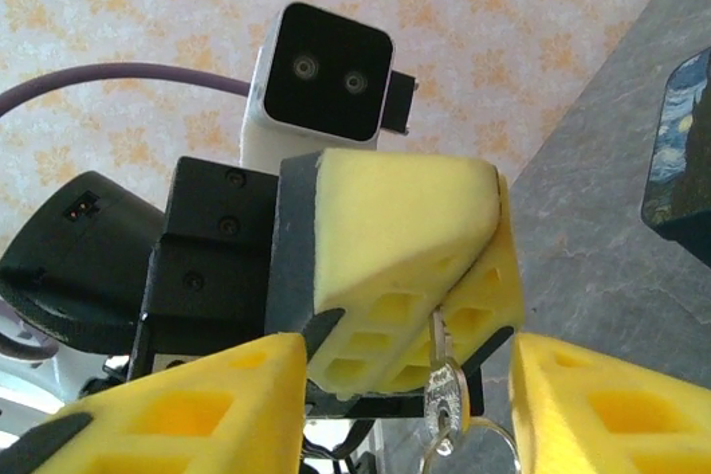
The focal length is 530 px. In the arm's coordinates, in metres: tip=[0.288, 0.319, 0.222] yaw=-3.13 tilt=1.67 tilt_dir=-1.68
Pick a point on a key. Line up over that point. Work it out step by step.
Key: at (442, 388)
Where the gripper would land: (448, 383)
Gap right in the picture ≈ -0.002 m
Gap up in the picture ≈ 0.001 m
Picture right, in the arm's axes = (cos(yaw), sin(yaw)) = (cos(-3.13), sin(-3.13)) = (-1.000, -0.012)
Picture up, in the arm's axes = (-sin(yaw), cos(yaw)) = (0.012, -1.000)
Move = gap right × picture right + gap up × picture up = -0.002 × (-1.000, -0.012) + 0.001 × (0.012, -1.000) = (0.002, -0.001) m
New position = tip + move = (0.288, 0.319) + (0.002, -0.001) = (0.290, 0.318) m
Distance to move = √(0.002² + (-0.001)²) = 0.002 m
Lined up to begin with (within 0.02 m)? 0.002 < 0.02, so yes
